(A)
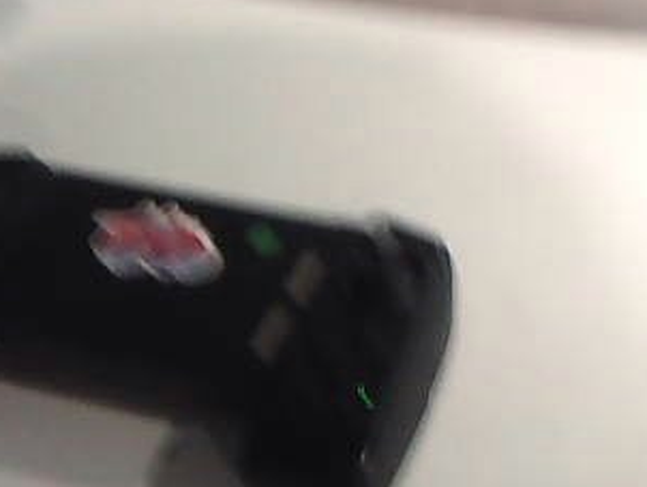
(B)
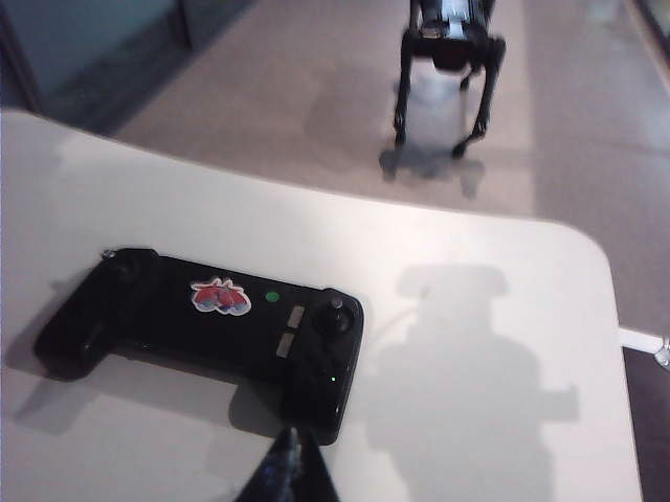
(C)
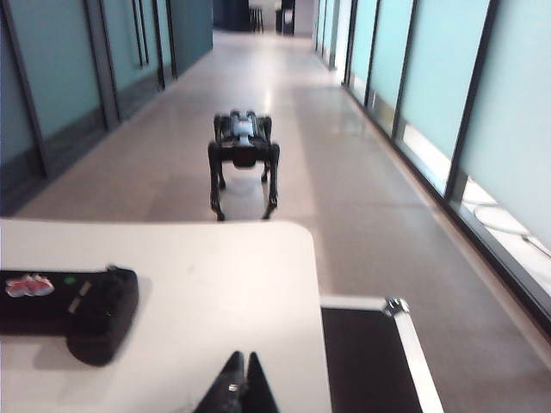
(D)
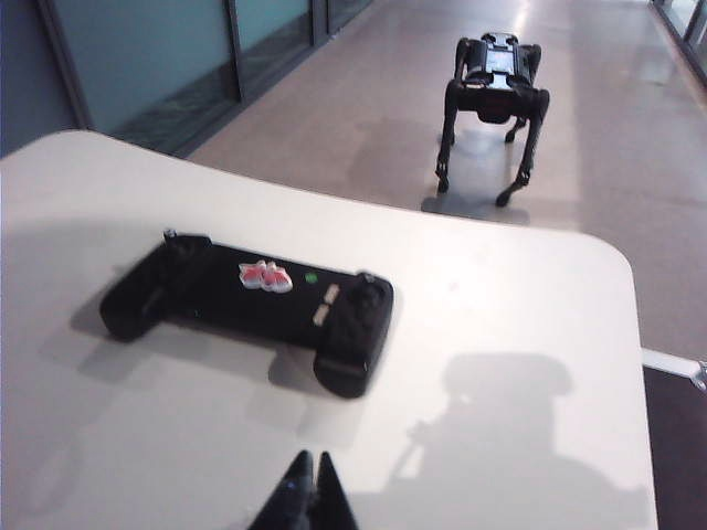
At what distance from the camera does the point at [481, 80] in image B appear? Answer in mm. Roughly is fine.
2210
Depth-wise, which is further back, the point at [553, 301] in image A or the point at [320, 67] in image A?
point at [320, 67] in image A
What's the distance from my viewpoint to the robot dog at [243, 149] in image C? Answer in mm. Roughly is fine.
1693
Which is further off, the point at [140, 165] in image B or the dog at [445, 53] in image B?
dog at [445, 53] in image B
